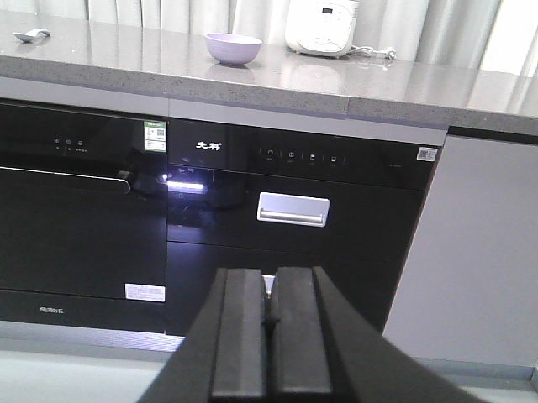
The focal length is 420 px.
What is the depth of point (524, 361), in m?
1.234
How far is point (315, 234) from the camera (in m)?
1.006
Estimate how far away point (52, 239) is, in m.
0.998
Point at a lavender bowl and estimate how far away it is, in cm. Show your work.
Location: (232, 49)
Endpoints: (207, 46), (256, 53)
Size in the image = sqrt((256 - 207)^2 + (53 - 46)^2) = 49 px
Physical size ≈ 11.3 cm
Depth = focal length * physical size / size in the image = 420 * 11.3 / 49 = 96.9 cm
